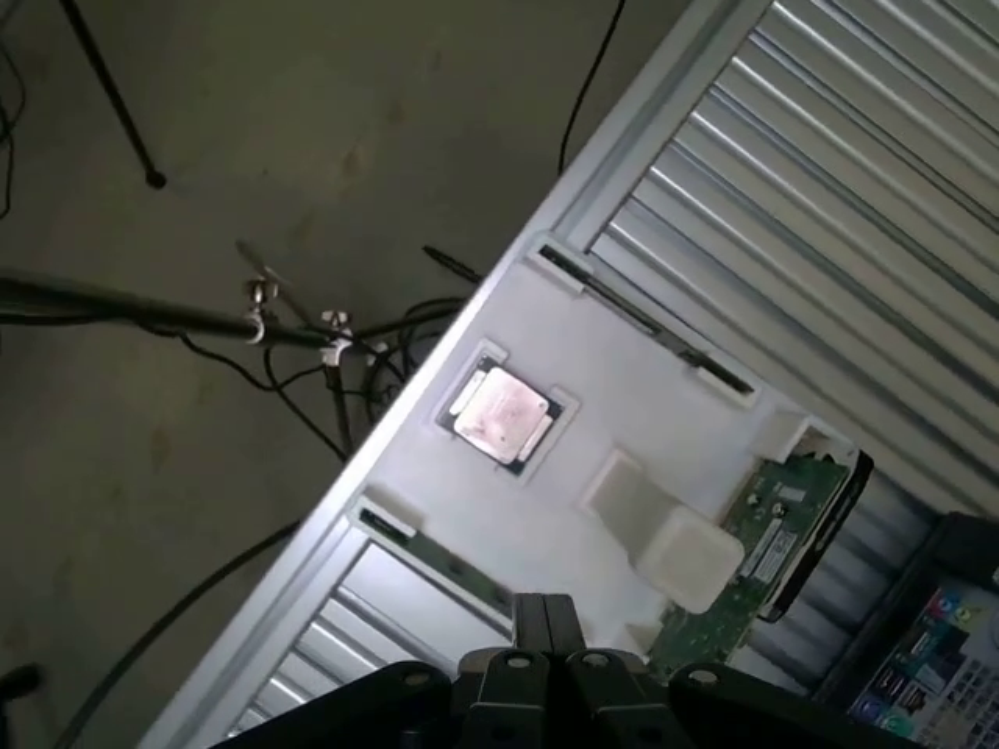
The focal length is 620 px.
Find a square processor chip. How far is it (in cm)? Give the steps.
Pixel: (497, 412)
Endpoints: (462, 389), (539, 440)
Size in pixels = √((539 − 462)² + (440 − 389)²) = 92 px
Actual size ≈ 5.0 cm
Distance = focal length × actual size ÷ size in pixels = 620 × 5.0 ÷ 92 = 33.7 cm
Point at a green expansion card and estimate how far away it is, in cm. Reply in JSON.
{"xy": [785, 503], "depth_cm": 29.9}
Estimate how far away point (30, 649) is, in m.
1.214
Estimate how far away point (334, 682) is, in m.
0.352
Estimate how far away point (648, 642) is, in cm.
33.2
